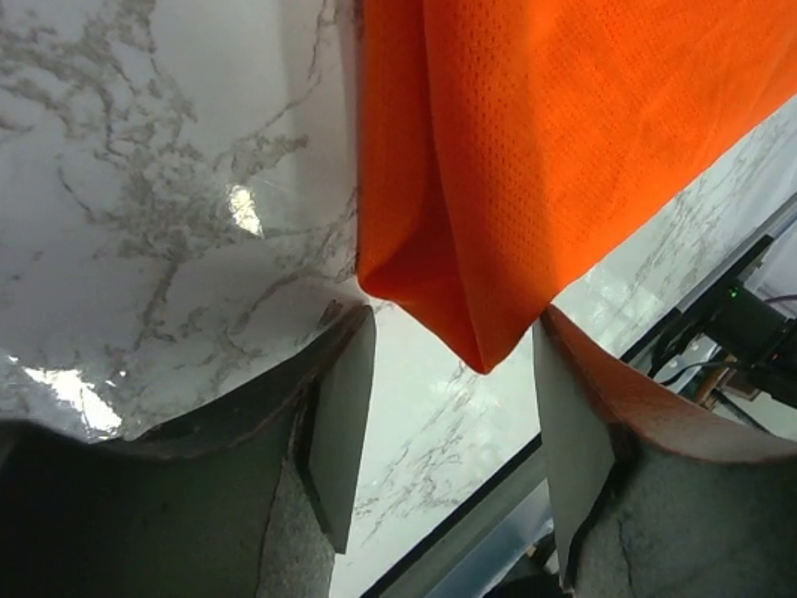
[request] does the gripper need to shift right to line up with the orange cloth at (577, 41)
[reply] Yes
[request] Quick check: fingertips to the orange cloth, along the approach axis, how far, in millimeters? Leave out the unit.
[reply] 16
